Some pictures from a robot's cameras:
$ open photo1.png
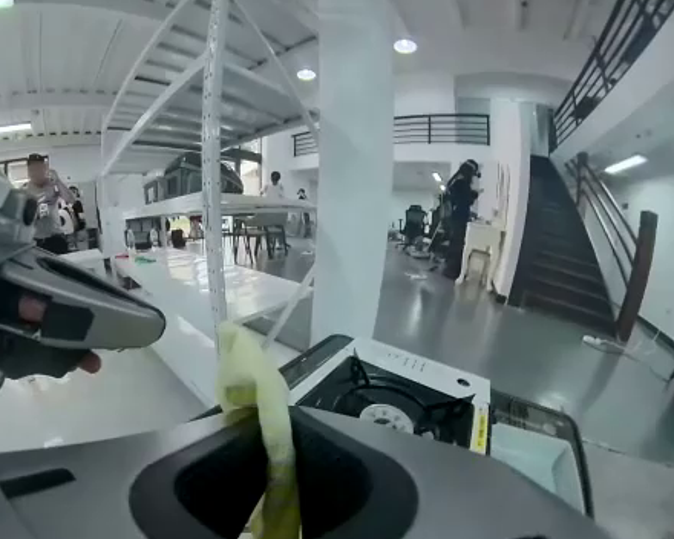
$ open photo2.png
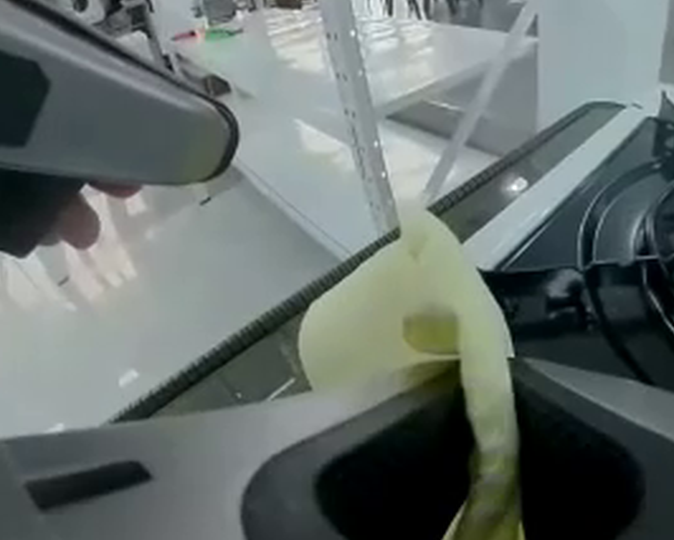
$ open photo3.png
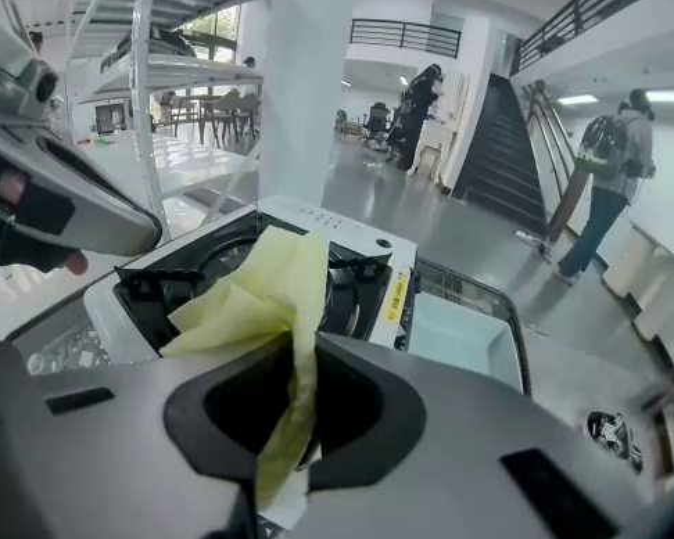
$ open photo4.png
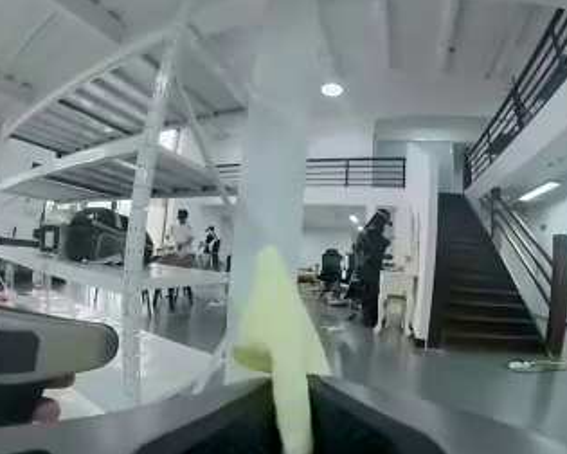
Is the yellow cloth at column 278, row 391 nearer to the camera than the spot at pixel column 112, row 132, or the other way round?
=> yellow cloth at column 278, row 391
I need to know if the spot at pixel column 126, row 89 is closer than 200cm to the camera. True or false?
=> True.
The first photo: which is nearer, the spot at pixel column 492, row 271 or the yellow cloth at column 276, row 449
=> yellow cloth at column 276, row 449
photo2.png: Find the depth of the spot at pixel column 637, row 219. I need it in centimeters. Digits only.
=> 13
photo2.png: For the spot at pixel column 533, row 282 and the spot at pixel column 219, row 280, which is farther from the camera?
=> spot at pixel column 219, row 280
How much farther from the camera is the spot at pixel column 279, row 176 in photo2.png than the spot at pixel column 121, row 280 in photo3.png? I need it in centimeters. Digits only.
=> 133
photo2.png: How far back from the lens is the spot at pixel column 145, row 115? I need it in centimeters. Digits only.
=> 10
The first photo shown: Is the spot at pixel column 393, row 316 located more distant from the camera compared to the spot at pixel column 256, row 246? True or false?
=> False.
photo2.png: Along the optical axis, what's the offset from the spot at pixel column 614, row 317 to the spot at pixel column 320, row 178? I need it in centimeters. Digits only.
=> 126
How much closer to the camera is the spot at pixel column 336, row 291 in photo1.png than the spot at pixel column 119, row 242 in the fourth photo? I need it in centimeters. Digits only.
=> 17
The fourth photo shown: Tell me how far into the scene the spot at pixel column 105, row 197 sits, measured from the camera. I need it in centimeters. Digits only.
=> 156
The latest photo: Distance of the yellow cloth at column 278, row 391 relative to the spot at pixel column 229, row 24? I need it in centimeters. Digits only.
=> 205
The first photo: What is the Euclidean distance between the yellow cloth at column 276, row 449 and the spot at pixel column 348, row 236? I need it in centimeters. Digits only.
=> 82
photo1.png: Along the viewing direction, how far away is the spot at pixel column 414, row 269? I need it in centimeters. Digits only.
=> 340
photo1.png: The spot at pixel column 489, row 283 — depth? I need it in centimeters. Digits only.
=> 265
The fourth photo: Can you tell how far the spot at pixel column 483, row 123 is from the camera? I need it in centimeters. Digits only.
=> 481
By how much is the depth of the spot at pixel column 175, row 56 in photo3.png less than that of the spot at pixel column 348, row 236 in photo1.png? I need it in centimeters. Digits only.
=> 60
